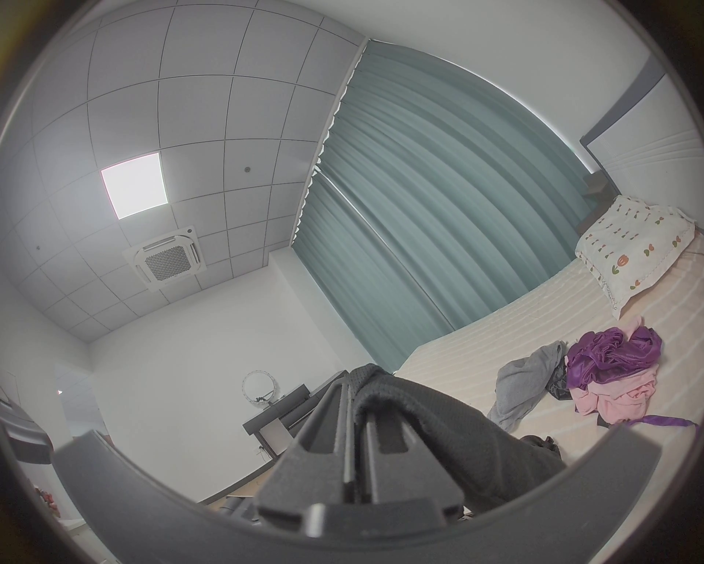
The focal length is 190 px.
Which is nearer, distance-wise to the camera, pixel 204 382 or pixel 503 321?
pixel 503 321

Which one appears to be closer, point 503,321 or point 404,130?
point 503,321

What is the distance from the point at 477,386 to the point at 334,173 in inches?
94.33

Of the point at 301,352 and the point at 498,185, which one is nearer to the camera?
the point at 498,185

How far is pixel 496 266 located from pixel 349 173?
5.729ft

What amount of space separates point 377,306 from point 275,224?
1.987 meters

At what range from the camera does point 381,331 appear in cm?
256.3

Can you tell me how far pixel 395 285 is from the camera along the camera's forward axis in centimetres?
209.4

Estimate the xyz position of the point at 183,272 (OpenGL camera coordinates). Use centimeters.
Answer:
(-237.8, 14.4, -215.2)

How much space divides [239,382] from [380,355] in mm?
2162

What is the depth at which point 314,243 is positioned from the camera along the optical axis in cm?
295.7

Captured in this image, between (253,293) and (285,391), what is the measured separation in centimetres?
173.2

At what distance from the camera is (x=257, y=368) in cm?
256.3

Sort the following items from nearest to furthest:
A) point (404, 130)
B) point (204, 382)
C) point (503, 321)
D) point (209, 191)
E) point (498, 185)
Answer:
point (503, 321) → point (498, 185) → point (404, 130) → point (209, 191) → point (204, 382)

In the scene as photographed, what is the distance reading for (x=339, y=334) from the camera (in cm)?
299.6

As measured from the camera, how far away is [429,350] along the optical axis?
4.804ft

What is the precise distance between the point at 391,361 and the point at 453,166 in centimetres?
249.9

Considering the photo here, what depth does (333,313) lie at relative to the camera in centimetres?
314.8

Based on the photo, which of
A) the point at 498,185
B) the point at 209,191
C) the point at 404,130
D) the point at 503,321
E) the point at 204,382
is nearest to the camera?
the point at 503,321

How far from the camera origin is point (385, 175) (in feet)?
5.490

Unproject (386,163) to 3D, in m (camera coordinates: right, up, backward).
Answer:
(0.336, 1.128, -1.614)

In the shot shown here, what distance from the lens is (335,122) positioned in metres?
1.792

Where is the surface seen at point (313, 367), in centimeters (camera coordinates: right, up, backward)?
(-61.7, -136.9, -290.0)
